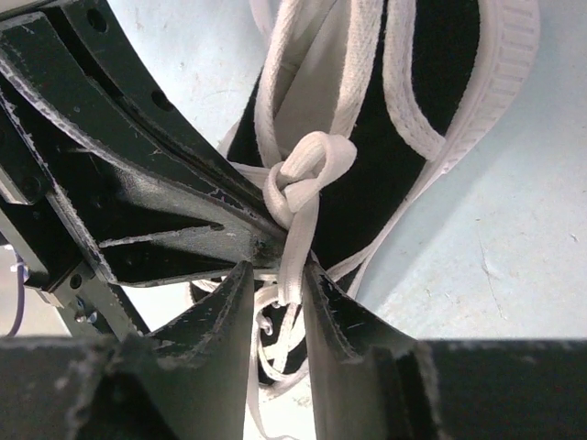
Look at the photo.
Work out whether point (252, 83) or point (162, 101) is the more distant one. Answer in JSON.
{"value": "point (252, 83)"}

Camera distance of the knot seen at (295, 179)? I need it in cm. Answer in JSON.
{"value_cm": 13.3}

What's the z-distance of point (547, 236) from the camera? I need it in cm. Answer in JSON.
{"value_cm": 15.3}

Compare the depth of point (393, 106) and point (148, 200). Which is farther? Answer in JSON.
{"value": "point (148, 200)"}

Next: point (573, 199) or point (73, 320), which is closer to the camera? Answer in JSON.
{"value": "point (573, 199)"}

